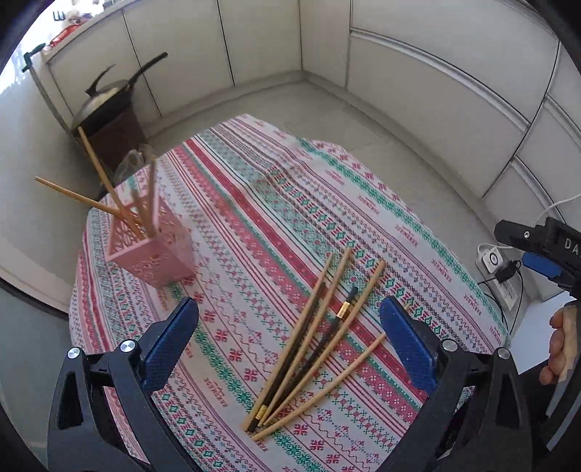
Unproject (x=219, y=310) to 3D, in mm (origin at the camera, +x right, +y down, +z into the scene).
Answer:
(-87, 89, 252)

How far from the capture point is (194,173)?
1.187 feet

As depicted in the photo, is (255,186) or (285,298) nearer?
(285,298)

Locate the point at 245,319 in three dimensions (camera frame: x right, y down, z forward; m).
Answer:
(-0.053, 0.096, 0.246)

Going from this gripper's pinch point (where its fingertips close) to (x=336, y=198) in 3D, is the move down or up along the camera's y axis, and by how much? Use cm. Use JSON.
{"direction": "up", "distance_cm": 9.1}

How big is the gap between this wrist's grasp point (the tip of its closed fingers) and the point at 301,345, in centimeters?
12.6

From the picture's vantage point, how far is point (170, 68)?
693 millimetres

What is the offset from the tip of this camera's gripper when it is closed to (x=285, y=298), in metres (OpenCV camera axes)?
(-0.005, 0.037, 0.124)

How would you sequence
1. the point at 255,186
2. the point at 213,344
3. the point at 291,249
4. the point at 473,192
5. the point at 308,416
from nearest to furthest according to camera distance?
the point at 308,416 → the point at 213,344 → the point at 291,249 → the point at 255,186 → the point at 473,192

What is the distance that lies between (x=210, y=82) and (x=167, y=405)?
4.014 feet

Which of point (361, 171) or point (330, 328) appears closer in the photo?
point (330, 328)

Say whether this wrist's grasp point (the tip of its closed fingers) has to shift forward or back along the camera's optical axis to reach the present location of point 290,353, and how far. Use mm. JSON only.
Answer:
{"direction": "forward", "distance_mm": 90}

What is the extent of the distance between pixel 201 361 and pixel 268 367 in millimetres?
81

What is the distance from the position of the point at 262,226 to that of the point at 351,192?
14.3 cm

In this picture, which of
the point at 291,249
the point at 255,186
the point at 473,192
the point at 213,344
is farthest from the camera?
the point at 473,192

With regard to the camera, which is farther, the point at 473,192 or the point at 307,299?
the point at 473,192

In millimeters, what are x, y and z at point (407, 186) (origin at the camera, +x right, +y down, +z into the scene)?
(391, -170, 666)

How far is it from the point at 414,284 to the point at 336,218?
0.14 meters

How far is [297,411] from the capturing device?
0.19m

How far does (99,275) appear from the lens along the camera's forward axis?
0.928ft

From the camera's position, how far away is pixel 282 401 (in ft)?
0.64

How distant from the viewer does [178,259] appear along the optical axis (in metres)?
0.24

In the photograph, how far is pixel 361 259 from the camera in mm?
274

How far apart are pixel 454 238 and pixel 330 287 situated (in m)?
0.56

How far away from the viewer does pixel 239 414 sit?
18.9 centimetres

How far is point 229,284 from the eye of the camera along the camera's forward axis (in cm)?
26.8

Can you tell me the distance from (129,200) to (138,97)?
79.5 centimetres
